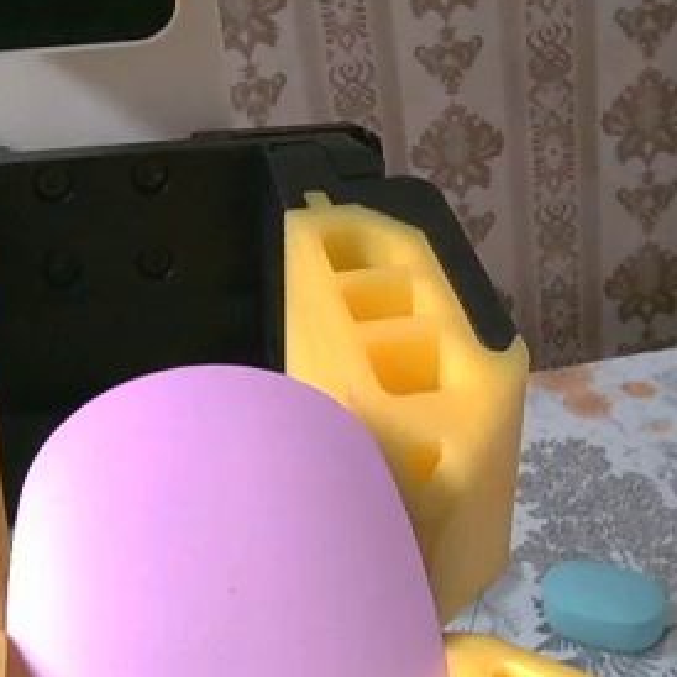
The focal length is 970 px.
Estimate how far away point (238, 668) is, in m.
0.083
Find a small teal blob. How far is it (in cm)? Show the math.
Pixel: (599, 606)
Endpoints: (593, 647), (611, 567)
Size in pixels = √((611 − 593)² + (647 − 567)²) = 82 px
True size ≈ 4.2 cm
Depth = focal length × true size / size in pixels = 970 × 4.2 / 82 = 49.7 cm
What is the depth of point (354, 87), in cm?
69.9
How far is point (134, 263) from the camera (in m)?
0.167
